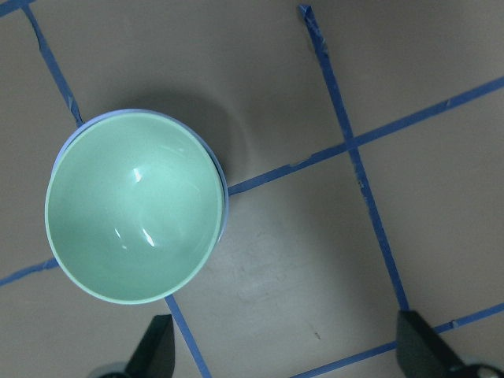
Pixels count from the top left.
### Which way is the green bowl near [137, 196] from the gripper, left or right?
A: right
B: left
B

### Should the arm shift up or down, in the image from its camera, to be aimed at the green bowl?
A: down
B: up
B

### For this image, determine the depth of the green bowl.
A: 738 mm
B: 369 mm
B

